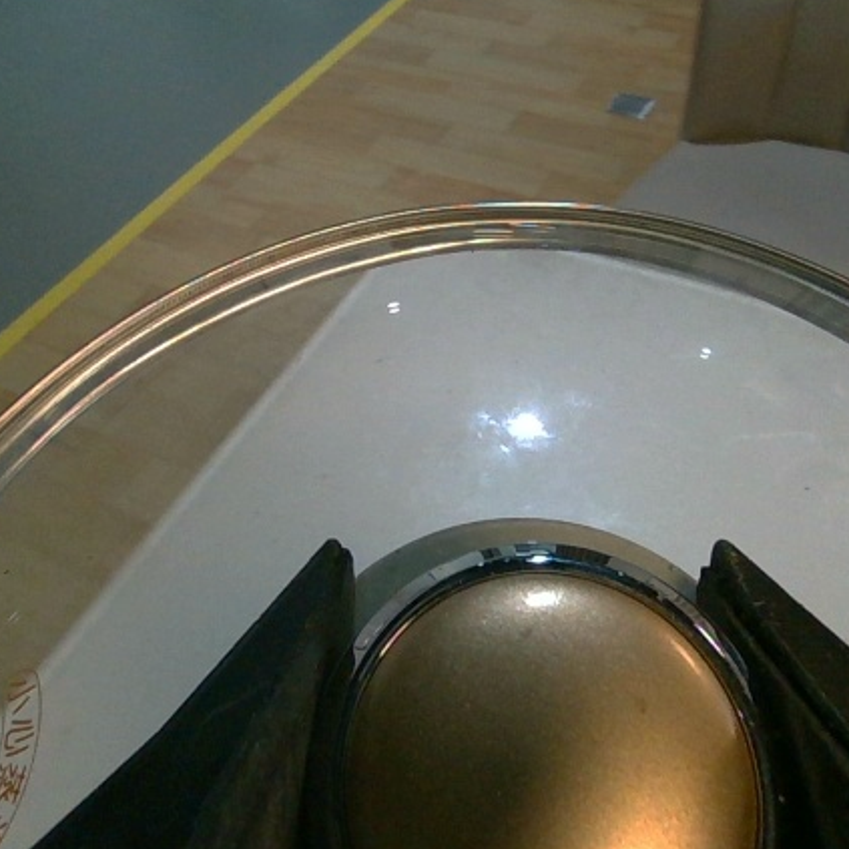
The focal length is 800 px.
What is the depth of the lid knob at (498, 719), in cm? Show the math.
Physical size ~ 3.7 cm
Endpoints: (352, 719), (743, 719)
Size in pixels = 743 - 352 = 391 px
Depth = focal length * physical size / size in pixels = 800 * 3.7 / 391 = 7.6 cm
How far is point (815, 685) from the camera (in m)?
0.072
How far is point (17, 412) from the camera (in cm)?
15.3
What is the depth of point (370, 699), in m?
0.076
